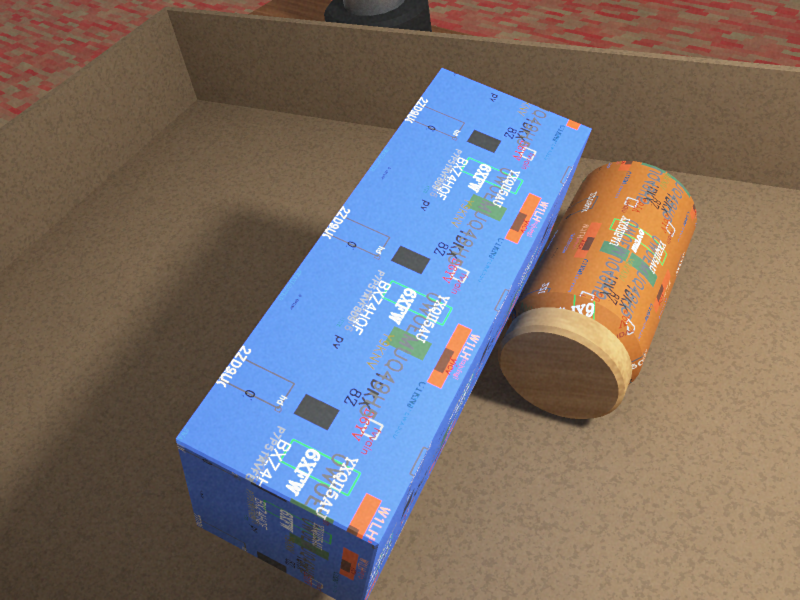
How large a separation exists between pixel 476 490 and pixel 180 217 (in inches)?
11.11

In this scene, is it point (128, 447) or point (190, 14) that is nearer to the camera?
point (128, 447)

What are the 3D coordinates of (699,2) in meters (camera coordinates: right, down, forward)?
(0.734, -0.729, 2.108)

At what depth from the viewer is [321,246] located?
0.302 m

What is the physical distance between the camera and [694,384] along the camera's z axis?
393mm

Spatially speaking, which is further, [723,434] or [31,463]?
[31,463]

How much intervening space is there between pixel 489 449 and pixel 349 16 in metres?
0.398

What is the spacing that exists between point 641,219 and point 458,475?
0.467 ft

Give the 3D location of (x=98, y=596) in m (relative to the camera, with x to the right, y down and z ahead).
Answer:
(-0.125, 0.123, 0.357)

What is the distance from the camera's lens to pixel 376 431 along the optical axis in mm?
264

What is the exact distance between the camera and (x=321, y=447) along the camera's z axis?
0.849ft

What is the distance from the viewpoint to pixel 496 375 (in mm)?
414

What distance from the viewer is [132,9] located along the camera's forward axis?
8.448 ft

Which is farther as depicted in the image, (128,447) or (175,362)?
(175,362)

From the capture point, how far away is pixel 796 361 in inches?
15.54

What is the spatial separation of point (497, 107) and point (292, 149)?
0.262m

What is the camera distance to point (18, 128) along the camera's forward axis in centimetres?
52.1

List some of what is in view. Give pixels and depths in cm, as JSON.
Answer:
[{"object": "jar", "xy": [599, 291], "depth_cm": 36.0}]
